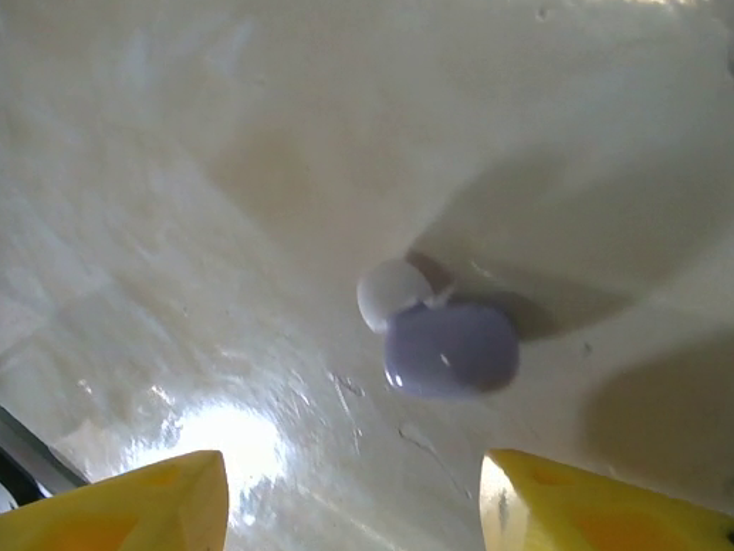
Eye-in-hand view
I want to know how far pixel column 565, row 236 is from the camera.
7.7 centimetres.
Estimate the distance between the camera and pixel column 371, row 85.
8.5 centimetres.
What's the z-distance of pixel column 443, row 413 from the camera?
10.3 centimetres.
Which is the far one, the loose earbud at column 453, row 348 or pixel column 60, row 181?
Pixel column 60, row 181.
How far into the scene is pixel column 486, row 465, counting from the camera?
9.0 centimetres.
I want the one farther from the camera, pixel column 242, row 452 or pixel column 625, row 538.
Pixel column 242, row 452.
how far is it the loose earbud at column 453, row 348 to pixel column 60, row 181
12.5 centimetres.
